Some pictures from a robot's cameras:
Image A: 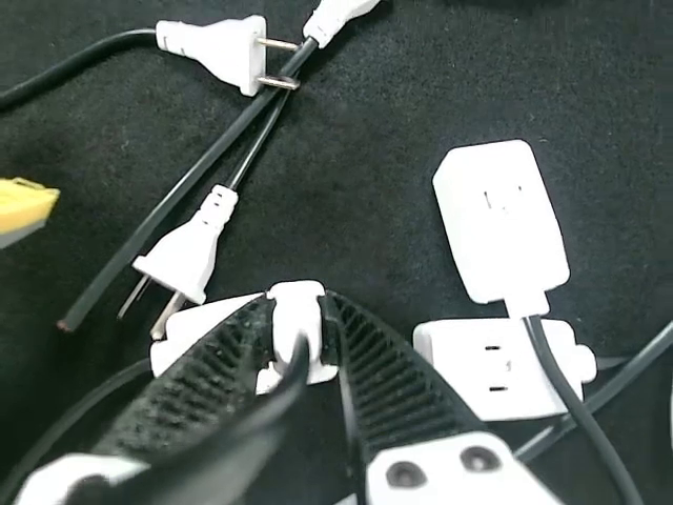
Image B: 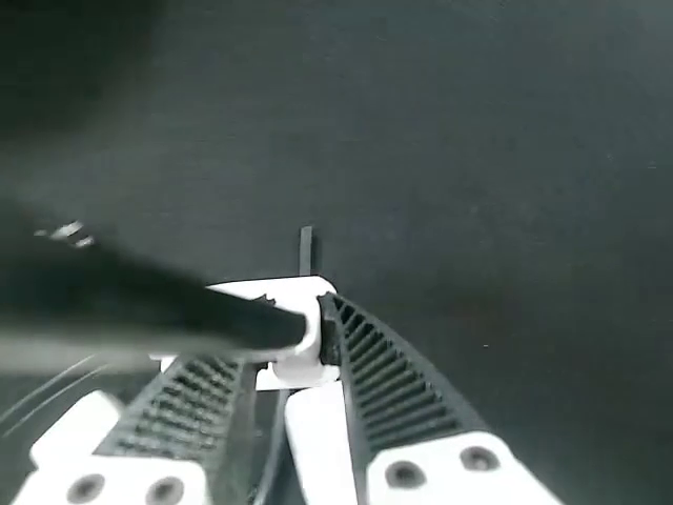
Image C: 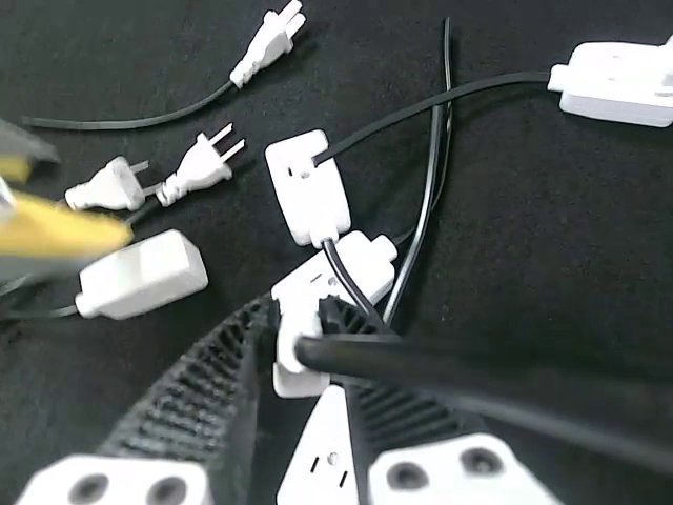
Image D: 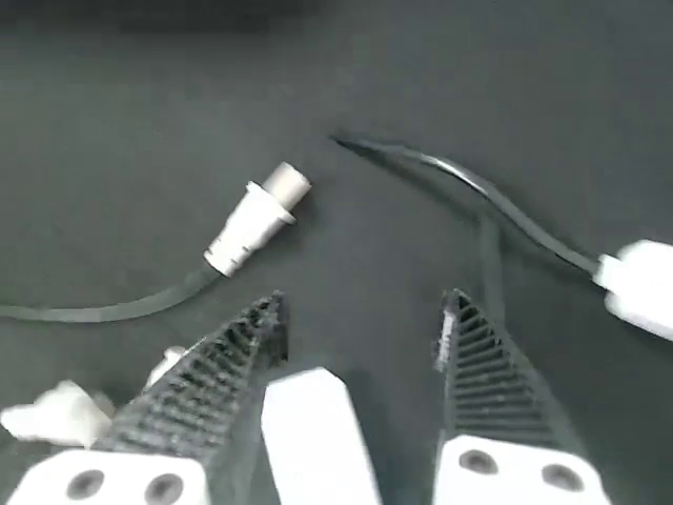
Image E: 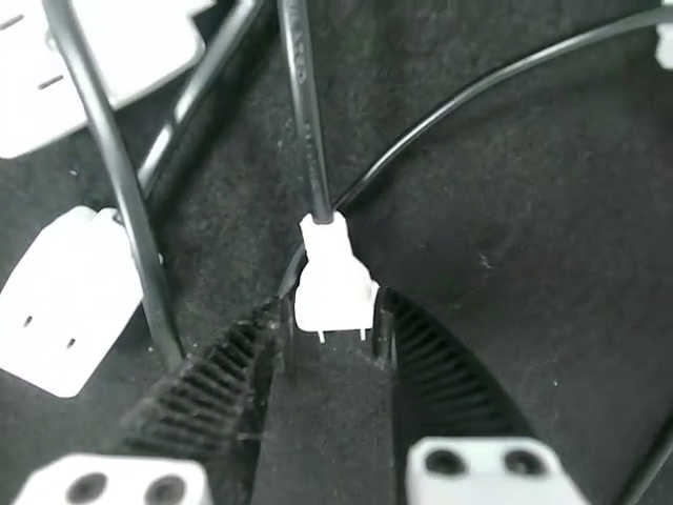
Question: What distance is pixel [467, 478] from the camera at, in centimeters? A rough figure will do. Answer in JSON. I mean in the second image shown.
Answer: {"result_cm": 7}

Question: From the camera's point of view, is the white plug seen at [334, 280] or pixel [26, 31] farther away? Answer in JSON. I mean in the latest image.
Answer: {"result": "white plug seen at [334, 280]"}

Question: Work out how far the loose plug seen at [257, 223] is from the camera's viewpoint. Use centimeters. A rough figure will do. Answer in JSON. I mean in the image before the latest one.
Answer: {"result_cm": 20}

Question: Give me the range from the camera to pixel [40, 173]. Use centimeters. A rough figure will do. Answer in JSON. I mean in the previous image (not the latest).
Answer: {"result_cm": 24}

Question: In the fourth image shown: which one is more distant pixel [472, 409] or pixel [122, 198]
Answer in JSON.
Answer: {"result": "pixel [122, 198]"}

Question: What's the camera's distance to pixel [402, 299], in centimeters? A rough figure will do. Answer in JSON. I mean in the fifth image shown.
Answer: {"result_cm": 12}

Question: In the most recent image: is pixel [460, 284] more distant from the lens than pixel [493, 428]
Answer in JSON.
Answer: {"result": true}

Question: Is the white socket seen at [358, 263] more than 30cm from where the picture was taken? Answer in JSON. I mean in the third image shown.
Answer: {"result": false}

